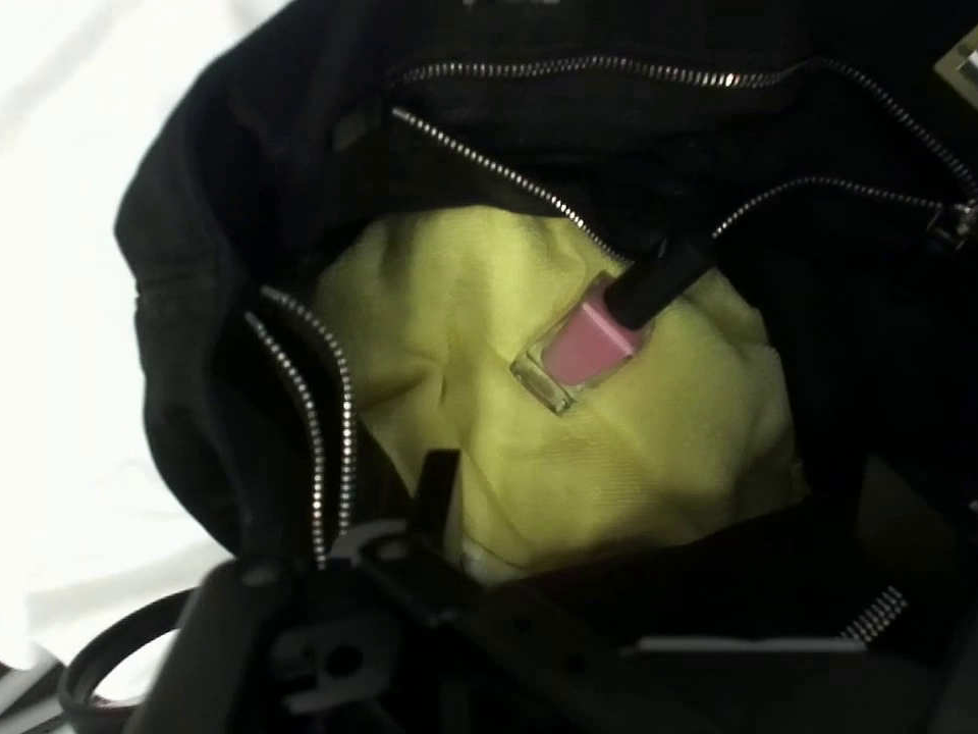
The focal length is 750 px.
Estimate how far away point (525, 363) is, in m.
0.279
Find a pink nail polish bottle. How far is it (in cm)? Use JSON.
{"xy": [589, 343], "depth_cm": 25.6}
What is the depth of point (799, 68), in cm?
21.4
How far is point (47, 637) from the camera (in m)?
0.385
